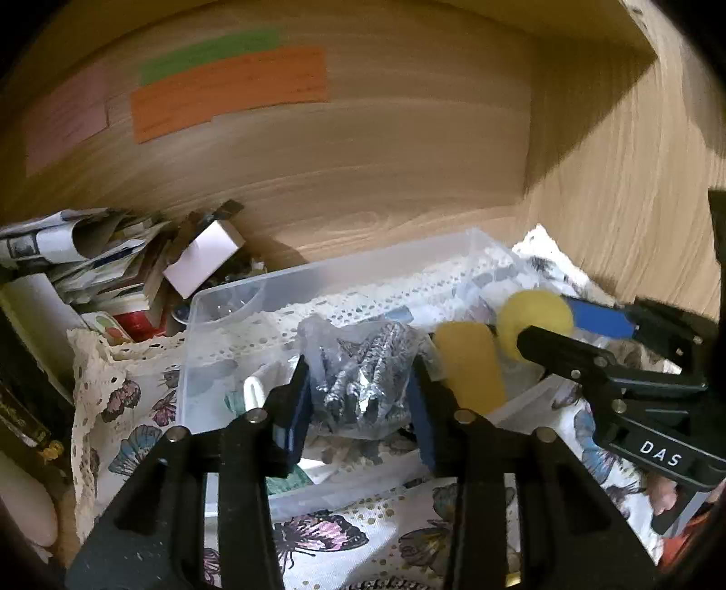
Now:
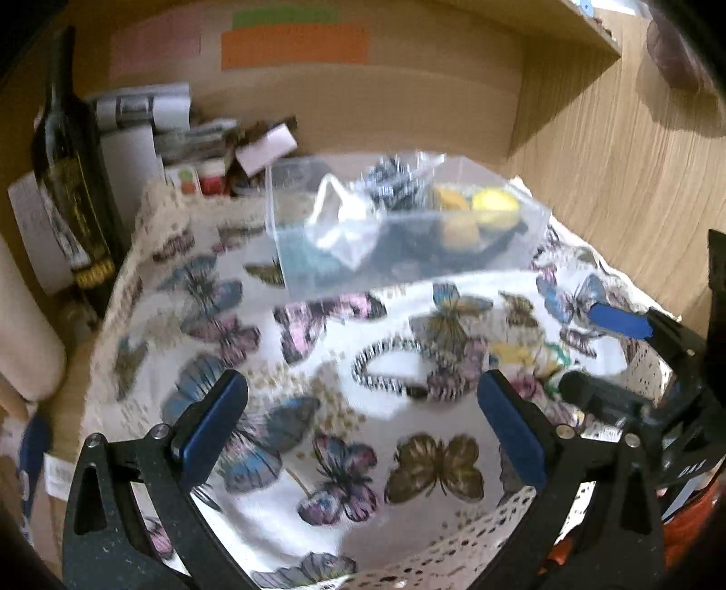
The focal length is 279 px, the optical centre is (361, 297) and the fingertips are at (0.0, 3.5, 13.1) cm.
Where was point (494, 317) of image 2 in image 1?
[512, 513]
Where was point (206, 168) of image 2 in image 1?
[127, 305]
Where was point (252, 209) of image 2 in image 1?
[196, 349]
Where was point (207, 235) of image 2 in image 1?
[153, 383]
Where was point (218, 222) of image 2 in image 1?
[160, 369]
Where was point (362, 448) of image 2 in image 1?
out of view
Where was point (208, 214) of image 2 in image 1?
[144, 364]
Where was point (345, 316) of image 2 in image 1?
[316, 549]
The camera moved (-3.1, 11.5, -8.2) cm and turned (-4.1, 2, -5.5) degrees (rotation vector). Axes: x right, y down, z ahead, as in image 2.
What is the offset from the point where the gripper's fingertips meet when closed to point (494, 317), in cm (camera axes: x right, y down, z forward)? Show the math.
Match in image 1: (512, 513)
Lens distortion: too large to triangulate
Depth by eye ≈ 21.0 cm
Right of the camera ≈ 10.9 cm
Down from the camera ≈ 1.7 cm
From the fingertips = (right, down, depth) - fingertips = (10.9, 1.7, 21.0) - (0.0, 3.5, 13.1) = (10.9, -1.8, 7.9) cm
Between the fingers? no
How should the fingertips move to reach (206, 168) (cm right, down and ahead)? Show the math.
Match in image 1: (127, 305)
Lens distortion: too large to triangulate
Depth by eye ≈ 24.3 cm
Right of the camera ≈ -16.6 cm
Down from the camera ≈ -13.8 cm
From the fingertips = (right, down, depth) - fingertips = (-16.6, -13.8, 24.3) - (0.0, 3.5, 13.1) = (-16.6, -17.3, 11.2) cm
Between the fingers? no
